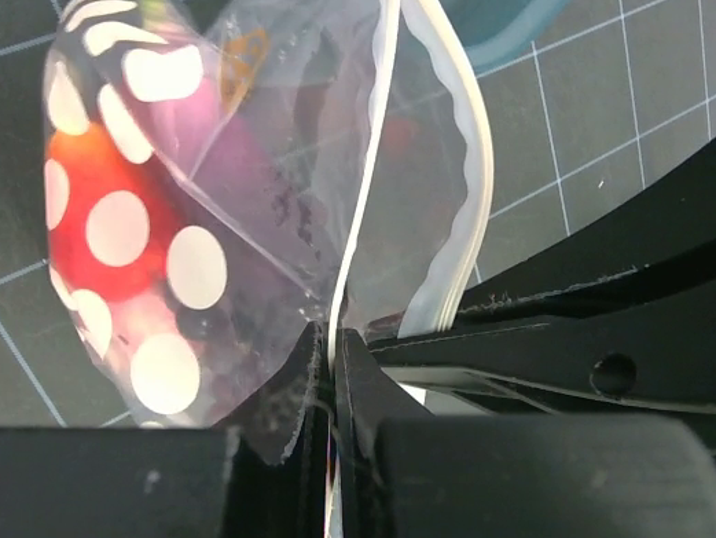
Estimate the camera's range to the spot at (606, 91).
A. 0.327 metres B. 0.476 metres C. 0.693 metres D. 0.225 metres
B. 0.476 metres
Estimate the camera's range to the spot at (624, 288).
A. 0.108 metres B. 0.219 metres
A. 0.108 metres
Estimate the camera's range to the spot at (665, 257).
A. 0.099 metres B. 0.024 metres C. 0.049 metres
A. 0.099 metres
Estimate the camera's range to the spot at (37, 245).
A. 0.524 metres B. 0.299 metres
B. 0.299 metres
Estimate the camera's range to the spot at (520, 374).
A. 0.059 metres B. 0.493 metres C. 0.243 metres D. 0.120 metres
D. 0.120 metres
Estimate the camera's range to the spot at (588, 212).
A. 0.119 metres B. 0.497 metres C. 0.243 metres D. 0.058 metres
B. 0.497 metres
